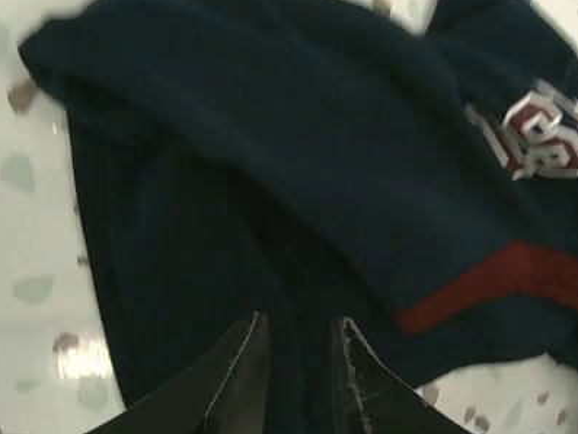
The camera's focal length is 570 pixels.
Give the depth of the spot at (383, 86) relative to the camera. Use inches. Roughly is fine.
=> Roughly 10 inches from the viewpoint.
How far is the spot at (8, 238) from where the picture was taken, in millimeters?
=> Close to 227 millimeters.
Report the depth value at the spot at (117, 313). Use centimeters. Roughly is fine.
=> It's about 24 centimeters away.
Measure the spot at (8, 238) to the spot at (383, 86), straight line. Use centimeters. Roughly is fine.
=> roughly 17 centimeters
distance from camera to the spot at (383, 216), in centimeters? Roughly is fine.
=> The spot at (383, 216) sits about 25 centimeters away.
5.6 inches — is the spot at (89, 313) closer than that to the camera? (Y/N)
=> N
